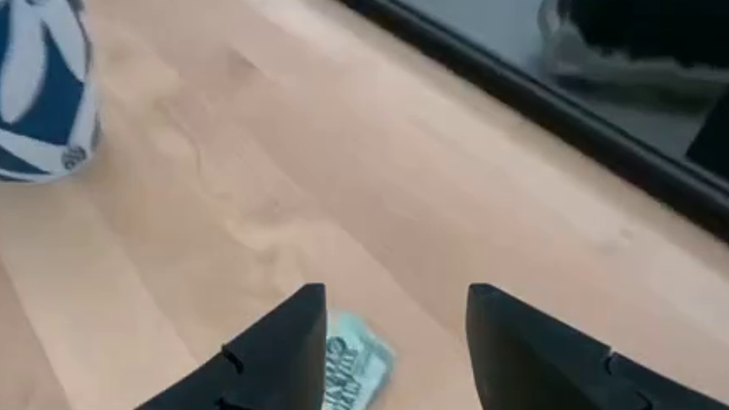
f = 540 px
- d_depth(pixel (x=652, y=67), the sachet near (x=348, y=377)): 58.3 inches.
- d_depth(pixel (x=609, y=39), pixel (x=25, y=94)): 57.1 inches.
- d_depth(pixel (x=467, y=17), pixel (x=654, y=208)): 76.6 inches.
- d_depth(pixel (x=540, y=94), pixel (x=642, y=253)): 2.7 inches.
- pixel (x=540, y=94) / the sachet near (x=348, y=377) distance: 8.8 inches.
